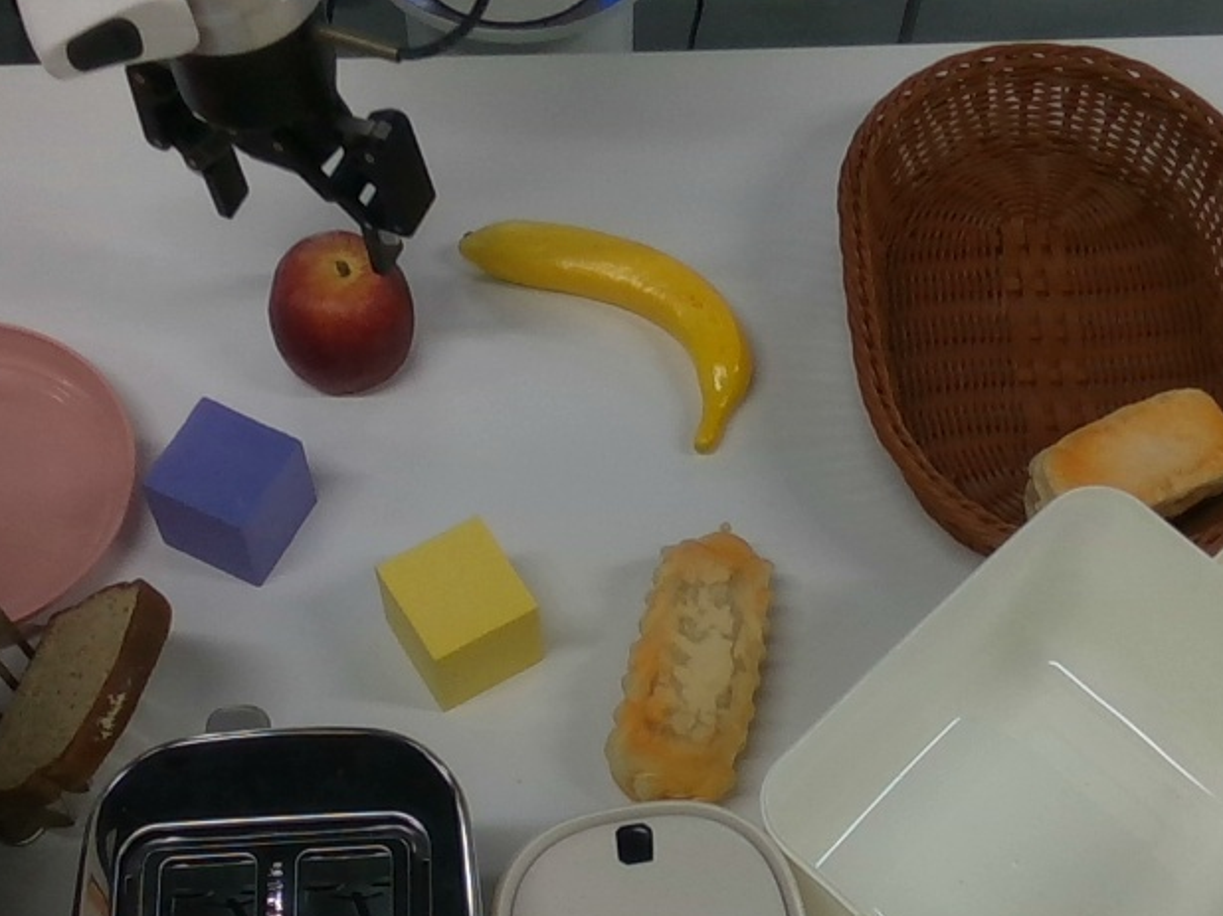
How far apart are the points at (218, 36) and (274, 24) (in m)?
0.02
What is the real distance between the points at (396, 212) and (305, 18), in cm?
10.3
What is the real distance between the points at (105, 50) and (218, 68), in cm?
5.0
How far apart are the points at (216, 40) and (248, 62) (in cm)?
2.4
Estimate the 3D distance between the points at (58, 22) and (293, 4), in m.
0.10
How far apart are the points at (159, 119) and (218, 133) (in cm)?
4.6
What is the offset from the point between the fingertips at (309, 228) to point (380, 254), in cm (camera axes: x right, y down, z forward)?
4.1, 2.0, -2.4
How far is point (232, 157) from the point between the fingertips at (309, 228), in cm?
5.2
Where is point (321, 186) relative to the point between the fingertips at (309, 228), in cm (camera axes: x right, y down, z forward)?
2.0, -0.1, -7.2
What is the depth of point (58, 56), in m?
0.74
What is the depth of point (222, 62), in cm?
76.8
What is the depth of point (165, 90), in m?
0.85
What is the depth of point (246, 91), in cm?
78.5
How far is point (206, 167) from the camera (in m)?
0.90
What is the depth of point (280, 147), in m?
0.83
